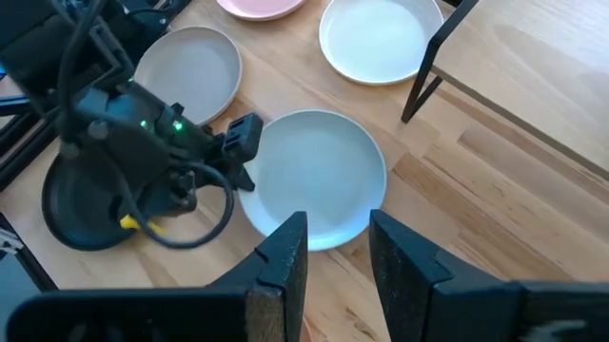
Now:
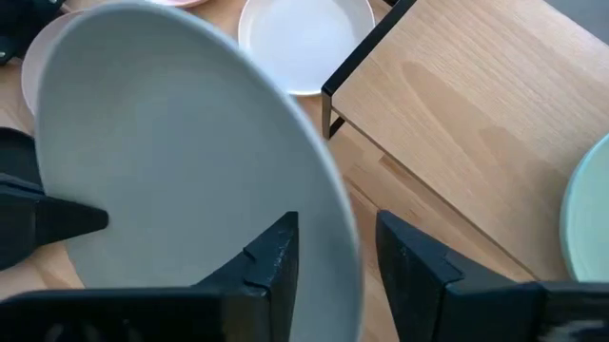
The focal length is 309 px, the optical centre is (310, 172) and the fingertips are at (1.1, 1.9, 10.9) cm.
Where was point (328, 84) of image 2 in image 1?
[436, 37]
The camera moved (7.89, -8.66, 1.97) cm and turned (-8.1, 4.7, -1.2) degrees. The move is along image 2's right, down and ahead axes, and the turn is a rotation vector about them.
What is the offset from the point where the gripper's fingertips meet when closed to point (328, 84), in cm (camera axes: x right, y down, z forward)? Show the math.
In image 1: (436, 37)
Lens distortion: small
Without the rotation = (436, 37) rotated by (8.1, -4.7, 1.2) degrees = (419, -11)
Parallax in y = -11 - 84 = -95 px
Pixels from centre = -11 - 172 = -183 px
Depth = (focal length · move down - pixels from centre · move ahead) / parallax = (309 · (-8.66) - (-183) · 1.97) / (-95) = (-2675.94 - (-360.51)) / (-95) = -2315.43 / (-95) = 24.4 cm
Right of the camera = (x - centre x) · depth / focal length = (328 - 310) · 24.4 / 309 = 1.4 cm
Down from the camera = (y - centre y) · depth / focal length = (84 - 172) · 24.4 / 309 = -6.9 cm
From the fingertips = (right, down, depth) - fingertips = (1.4, -6.9, 24.4) - (1.1, 1.9, 10.9) = (0.3, -8.8, 13.5) cm
Between the fingers? no
